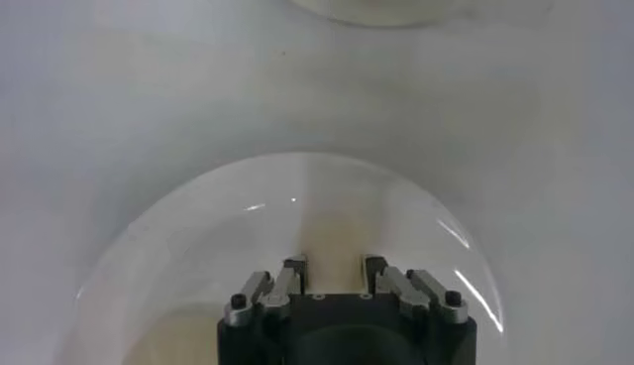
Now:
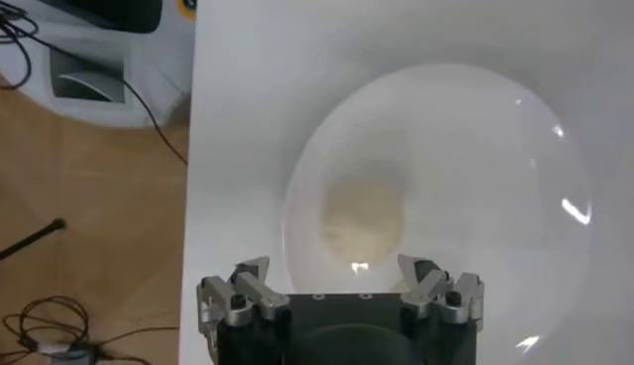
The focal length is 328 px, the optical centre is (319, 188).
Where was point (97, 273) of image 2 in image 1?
out of view
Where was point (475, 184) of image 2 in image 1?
hidden
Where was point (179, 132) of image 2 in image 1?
hidden
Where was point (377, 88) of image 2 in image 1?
[211, 174]
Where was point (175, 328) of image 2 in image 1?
out of view
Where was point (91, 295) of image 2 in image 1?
out of view
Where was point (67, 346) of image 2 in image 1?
out of view
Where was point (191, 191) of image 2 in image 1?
out of view
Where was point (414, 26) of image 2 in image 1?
[266, 86]
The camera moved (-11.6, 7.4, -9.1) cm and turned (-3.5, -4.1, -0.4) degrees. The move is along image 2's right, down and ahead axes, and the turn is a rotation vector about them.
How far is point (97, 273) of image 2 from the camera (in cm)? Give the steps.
Same point in image 1: out of view, so can't triangulate
Estimated depth ≈ 101.6 cm
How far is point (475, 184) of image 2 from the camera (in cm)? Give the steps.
Same point in image 1: hidden, so can't triangulate
Estimated depth ≈ 33.6 cm
